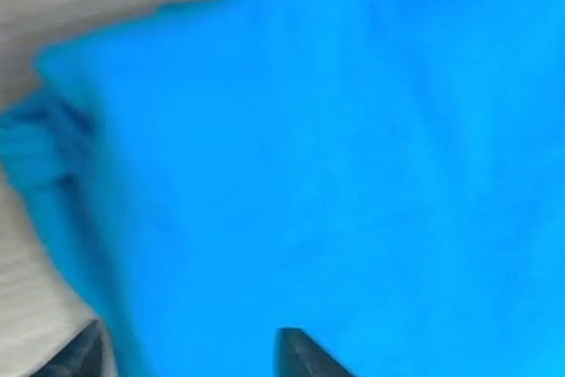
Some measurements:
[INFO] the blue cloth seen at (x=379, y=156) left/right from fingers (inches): 2.6 right
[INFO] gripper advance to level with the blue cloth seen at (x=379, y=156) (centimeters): 9.9
